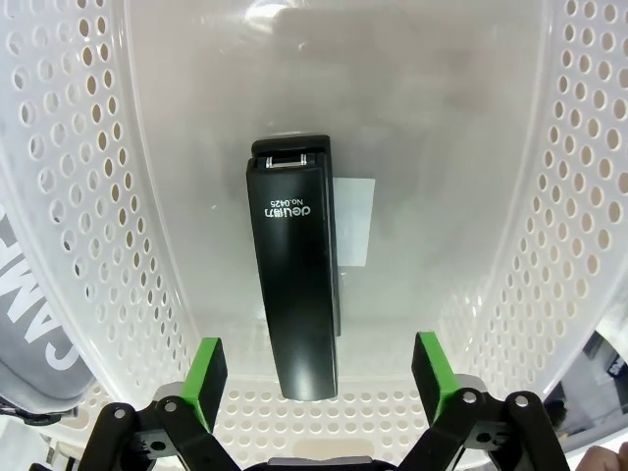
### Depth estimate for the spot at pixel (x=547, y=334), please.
13.9 cm

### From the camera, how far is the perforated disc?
Not in frame

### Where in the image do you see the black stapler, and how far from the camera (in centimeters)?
(x=295, y=285), 14.3 cm

